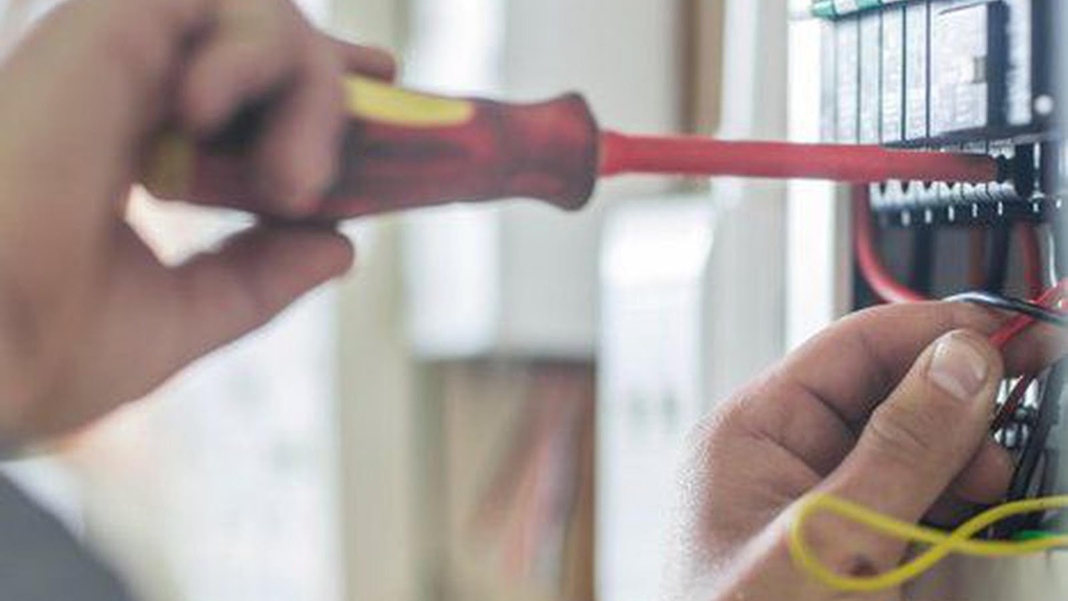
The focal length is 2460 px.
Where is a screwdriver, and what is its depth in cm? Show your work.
Pixel: (514, 153)
Opposite edges: (149, 153), (1007, 166)
Size in the image = √((1007 − 149)² + (166 − 153)²) = 858 px
Actual size ≈ 19.3 cm
Distance = focal length × actual size ÷ size in the image = 2460 × 19.3 ÷ 858 = 55.3 cm
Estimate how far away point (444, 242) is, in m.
0.752
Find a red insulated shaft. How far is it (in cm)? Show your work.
Pixel: (786, 161)
Opposite edges: (603, 154), (1001, 170)
Size in the image = √((1001 − 603)² + (170 − 154)²) = 398 px
Actual size ≈ 9.4 cm
Distance = focal length × actual size ÷ size in the image = 2460 × 9.4 ÷ 398 = 58.1 cm
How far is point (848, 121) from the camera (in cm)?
59.6
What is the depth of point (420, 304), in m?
0.735
